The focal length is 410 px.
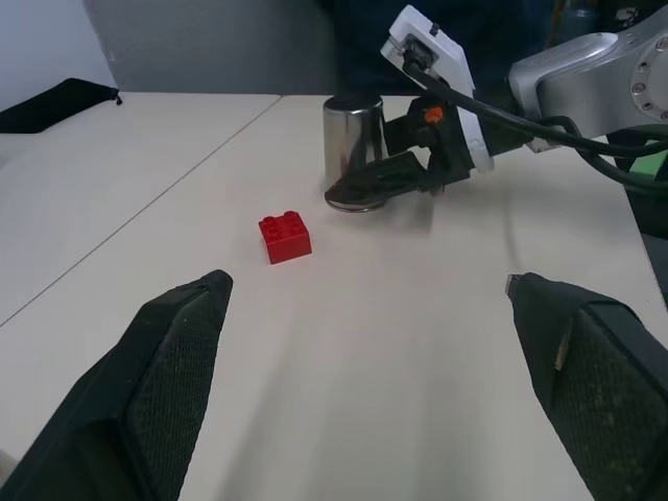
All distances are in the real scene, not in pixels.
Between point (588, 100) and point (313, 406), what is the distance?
23.7 cm

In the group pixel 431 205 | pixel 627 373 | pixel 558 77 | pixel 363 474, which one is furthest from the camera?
pixel 431 205

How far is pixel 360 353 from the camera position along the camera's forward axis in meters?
0.228

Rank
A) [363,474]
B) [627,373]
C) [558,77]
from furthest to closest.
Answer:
1. [558,77]
2. [363,474]
3. [627,373]

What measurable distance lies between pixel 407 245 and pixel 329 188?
0.083m

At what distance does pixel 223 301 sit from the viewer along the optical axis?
100 mm

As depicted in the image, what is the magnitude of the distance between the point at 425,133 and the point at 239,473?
231 millimetres

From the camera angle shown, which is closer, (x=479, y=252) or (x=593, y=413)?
(x=593, y=413)

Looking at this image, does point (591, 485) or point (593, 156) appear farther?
point (593, 156)

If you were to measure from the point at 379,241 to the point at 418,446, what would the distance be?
0.508 feet

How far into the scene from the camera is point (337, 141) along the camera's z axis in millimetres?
326

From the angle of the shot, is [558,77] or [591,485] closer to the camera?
[591,485]

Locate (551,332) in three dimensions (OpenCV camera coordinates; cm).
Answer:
(4.3, 1.6, 8.0)

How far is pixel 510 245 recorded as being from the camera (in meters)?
0.300

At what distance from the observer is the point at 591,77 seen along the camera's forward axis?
0.238 metres

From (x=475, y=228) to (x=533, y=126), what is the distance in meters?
0.103

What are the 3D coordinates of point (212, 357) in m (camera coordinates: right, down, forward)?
(-0.027, 0.024, 0.092)

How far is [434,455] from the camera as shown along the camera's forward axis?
181mm

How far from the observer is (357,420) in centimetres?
19.6

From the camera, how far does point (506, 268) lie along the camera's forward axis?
0.281 m

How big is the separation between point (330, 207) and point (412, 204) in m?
0.069

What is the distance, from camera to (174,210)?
0.374 m

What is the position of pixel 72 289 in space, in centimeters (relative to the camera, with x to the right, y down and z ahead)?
(-18.7, 2.7, 29.1)
